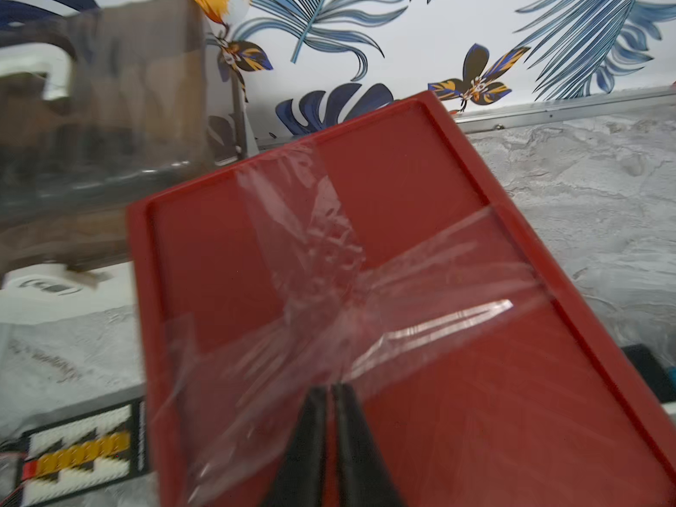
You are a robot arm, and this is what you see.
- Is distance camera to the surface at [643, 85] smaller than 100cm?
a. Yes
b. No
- a
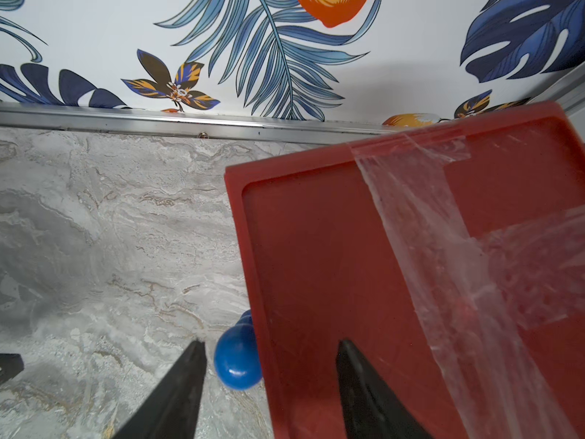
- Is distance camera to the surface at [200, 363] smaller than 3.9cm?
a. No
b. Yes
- a
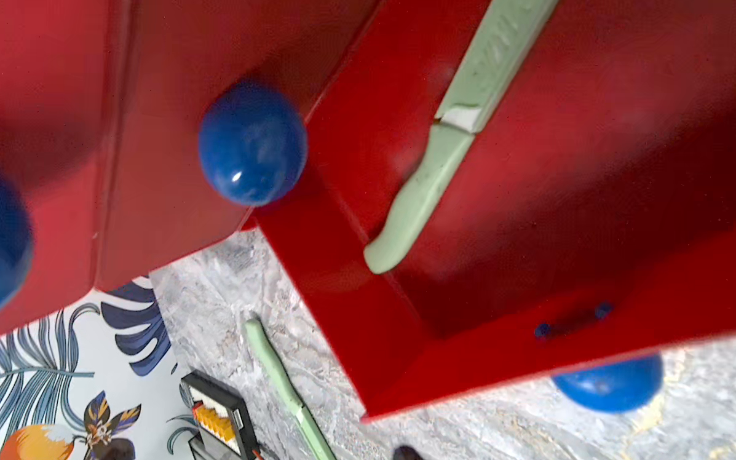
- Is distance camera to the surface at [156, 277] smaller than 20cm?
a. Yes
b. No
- b
